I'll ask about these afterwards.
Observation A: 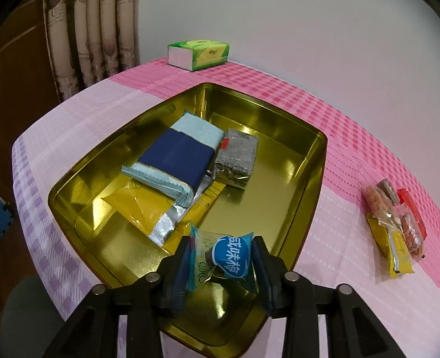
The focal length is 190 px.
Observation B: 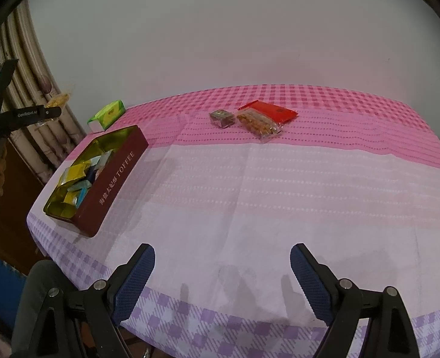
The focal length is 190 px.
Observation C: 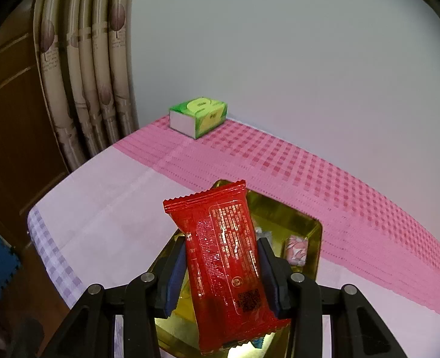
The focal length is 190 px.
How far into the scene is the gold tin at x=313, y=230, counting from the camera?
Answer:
249 millimetres
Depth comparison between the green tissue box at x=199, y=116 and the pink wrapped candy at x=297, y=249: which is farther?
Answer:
the green tissue box
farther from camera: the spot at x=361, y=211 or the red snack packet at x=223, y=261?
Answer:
the spot at x=361, y=211
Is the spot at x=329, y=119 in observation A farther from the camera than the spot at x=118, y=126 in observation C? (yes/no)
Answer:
no
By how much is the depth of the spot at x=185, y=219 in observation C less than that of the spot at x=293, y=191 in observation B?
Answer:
94 millimetres
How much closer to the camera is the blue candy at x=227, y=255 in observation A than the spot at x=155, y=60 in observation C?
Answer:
479 millimetres
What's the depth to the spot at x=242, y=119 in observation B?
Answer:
323 millimetres
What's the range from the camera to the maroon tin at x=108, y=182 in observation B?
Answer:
276 millimetres
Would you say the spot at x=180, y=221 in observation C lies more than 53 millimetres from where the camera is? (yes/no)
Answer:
yes
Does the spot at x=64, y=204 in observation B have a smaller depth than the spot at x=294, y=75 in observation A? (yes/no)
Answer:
yes
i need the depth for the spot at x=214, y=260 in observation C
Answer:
102 millimetres
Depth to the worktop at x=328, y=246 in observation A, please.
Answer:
157 millimetres
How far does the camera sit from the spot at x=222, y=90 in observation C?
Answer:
522 millimetres
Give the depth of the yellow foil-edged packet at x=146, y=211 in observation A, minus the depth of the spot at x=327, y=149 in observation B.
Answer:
-117 millimetres
